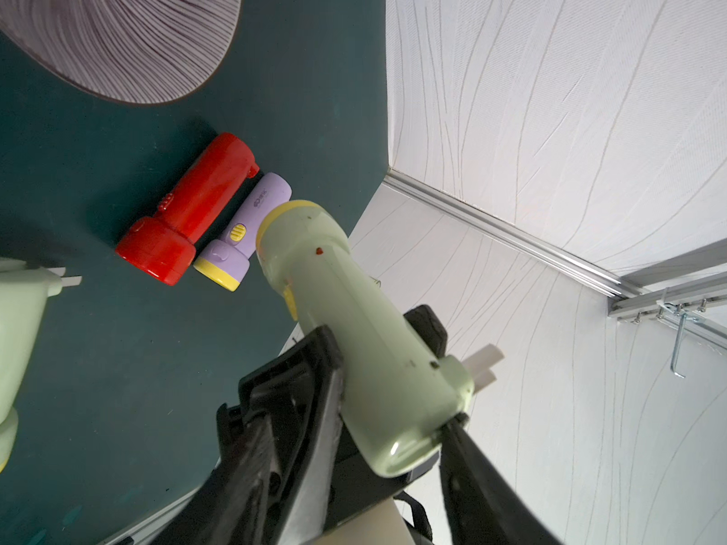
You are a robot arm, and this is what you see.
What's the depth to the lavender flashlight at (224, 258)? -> 286 mm
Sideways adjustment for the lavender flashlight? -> 124 mm to the left
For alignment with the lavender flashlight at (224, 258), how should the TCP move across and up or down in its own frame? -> 124 mm to the left, 37 mm down
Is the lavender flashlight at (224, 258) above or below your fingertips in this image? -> above
